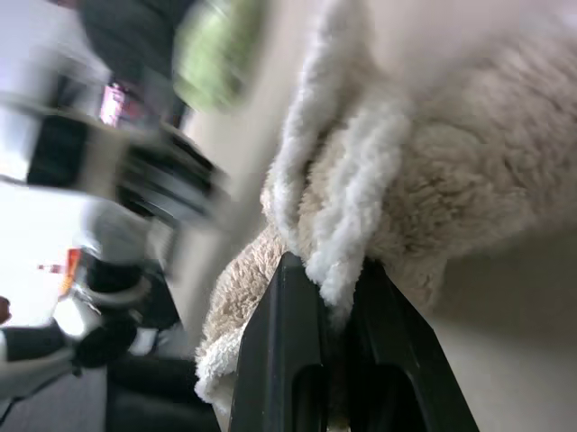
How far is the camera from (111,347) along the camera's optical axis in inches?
15.26

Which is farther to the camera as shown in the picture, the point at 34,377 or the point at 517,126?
the point at 34,377

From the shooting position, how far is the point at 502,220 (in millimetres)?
69

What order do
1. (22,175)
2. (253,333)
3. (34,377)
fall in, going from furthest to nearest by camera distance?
(34,377)
(22,175)
(253,333)

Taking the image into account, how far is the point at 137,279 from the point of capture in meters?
0.382

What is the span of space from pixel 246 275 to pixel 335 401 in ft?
0.164

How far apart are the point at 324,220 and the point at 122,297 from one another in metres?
0.369

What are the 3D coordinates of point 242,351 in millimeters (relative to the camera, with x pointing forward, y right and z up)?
(61, -7, -23)

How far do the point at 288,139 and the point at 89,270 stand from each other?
0.350 m

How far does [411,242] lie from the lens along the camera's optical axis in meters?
0.072

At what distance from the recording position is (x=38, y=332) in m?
0.360

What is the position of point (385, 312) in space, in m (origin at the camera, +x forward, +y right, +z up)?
(0.063, 0.018, -0.017)

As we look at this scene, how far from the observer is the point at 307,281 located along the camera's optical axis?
0.066 m

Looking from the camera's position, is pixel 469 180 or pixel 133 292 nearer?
pixel 469 180

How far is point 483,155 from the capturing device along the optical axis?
0.067 m

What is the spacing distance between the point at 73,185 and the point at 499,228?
0.789 ft

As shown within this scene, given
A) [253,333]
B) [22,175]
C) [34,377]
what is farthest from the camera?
[34,377]

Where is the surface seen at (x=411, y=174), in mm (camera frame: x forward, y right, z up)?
(67, 24, 8)

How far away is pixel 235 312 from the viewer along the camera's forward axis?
0.101m

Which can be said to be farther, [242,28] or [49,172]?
[242,28]

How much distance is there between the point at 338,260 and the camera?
0.062 m

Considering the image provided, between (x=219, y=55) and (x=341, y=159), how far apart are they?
382mm

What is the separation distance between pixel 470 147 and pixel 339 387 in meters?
0.051
